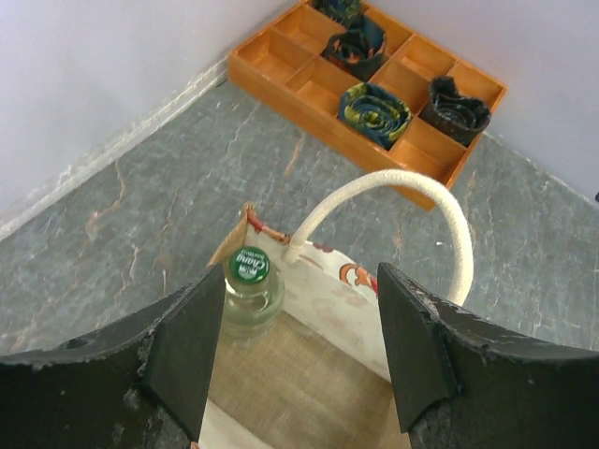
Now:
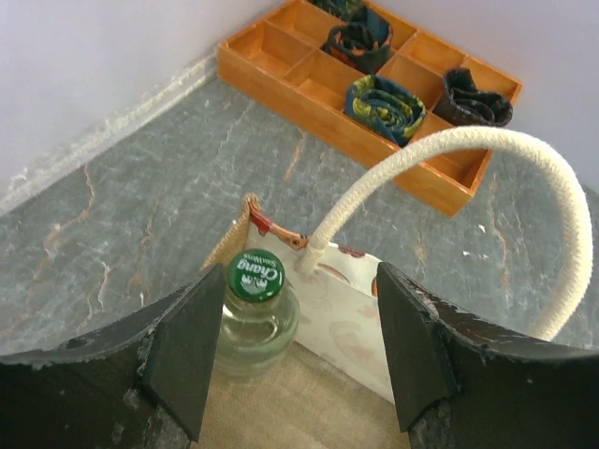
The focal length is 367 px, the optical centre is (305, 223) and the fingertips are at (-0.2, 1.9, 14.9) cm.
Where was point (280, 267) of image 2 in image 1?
[266, 260]
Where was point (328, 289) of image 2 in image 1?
[309, 274]
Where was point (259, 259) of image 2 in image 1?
[252, 254]
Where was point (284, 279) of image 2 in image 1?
[269, 267]
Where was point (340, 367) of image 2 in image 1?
[322, 334]
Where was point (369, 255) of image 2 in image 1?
[336, 251]
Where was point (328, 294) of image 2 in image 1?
[308, 277]
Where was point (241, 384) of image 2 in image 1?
[242, 344]
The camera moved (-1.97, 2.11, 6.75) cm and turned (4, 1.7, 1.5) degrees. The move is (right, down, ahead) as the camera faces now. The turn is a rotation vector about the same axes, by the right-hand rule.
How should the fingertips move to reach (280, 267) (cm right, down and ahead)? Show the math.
Match in image 1: (266, 260)
Lens distortion: small
With the camera's turn undone = (266, 260) rotated by (-4, -1.7, -1.5) degrees = (256, 287)
Parallax in x = 256 − 280 = -24 px
Pixels from centre = 256 − 305 = -49 px
Depth = (focal length × move right − pixels from centre × move ahead) ÷ parallax = (367 × (-1.97) − (-49) × 6.75) ÷ (-24) = (-722.99 − (-330.75)) ÷ (-24) = -392.24 ÷ (-24) = 16.3 cm
Right of the camera = (x − centre x) × depth ÷ focal length = (280 − 305) × 16.3 ÷ 367 = -1.1 cm
Down from the camera = (y − centre y) × depth ÷ focal length = (267 − 223) × 16.3 ÷ 367 = 2.0 cm
Offset = (right, down, depth) − fingertips = (-1.1, 2.0, 16.3) − (-0.2, 1.9, 14.9) = (-0.9, 0.1, 1.4) cm
Between the fingers? maybe
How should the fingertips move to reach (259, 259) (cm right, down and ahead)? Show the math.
Match in image 1: (252, 254)
Lens distortion: small
With the camera's turn undone = (252, 254) rotated by (-4, -1.7, -1.5) degrees = (242, 282)
Parallax in y = 282 − 259 = 23 px
Pixels from centre = 282 − 223 = 59 px
Depth = (focal length × move down − pixels from centre × move ahead) ÷ parallax = (367 × 2.11 − 59 × 6.75) ÷ 23 = (774.37 − 398.25) ÷ 23 = 376.12 ÷ 23 = 16.4 cm
Right of the camera = (x − centre x) × depth ÷ focal length = (259 − 305) × 16.4 ÷ 367 = -2.1 cm
Down from the camera = (y − centre y) × depth ÷ focal length = (259 − 223) × 16.4 ÷ 367 = 1.6 cm
Offset = (right, down, depth) − fingertips = (-2.1, 1.6, 16.4) − (-0.2, 1.9, 14.9) = (-1.9, -0.3, 1.5) cm
Between the fingers? maybe
